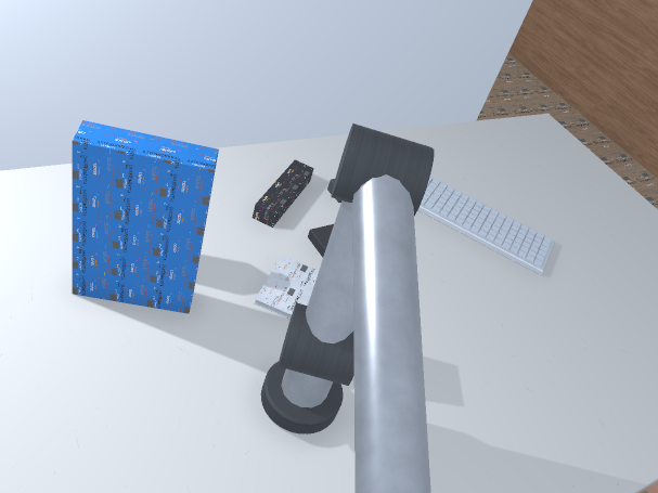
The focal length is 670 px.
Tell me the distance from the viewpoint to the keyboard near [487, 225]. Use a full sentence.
Judging by eye, the keyboard near [487, 225] is 1490 millimeters from the camera.
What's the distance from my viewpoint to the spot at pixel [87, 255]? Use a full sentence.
The spot at pixel [87, 255] lies at roughly 1034 millimeters from the camera.
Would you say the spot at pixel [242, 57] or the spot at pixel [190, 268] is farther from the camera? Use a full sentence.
For the spot at pixel [242, 57] versus the spot at pixel [190, 268], the deeper object is the spot at pixel [242, 57].
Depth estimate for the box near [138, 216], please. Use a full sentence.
The picture puts the box near [138, 216] at a depth of 979 millimeters.
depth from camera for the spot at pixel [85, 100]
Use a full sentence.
From the lens, the spot at pixel [85, 100] is about 1520 millimeters away.
